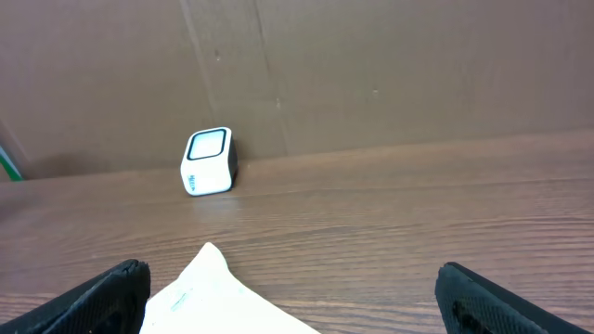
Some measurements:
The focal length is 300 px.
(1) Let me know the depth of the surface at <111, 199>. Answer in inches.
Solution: Looks like 24.6 inches.
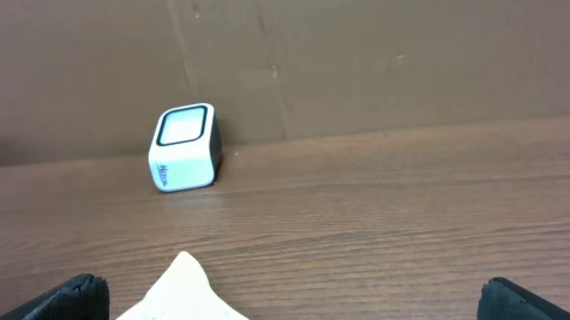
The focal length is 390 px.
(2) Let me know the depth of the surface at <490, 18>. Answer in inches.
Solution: Looks like 20.5 inches.
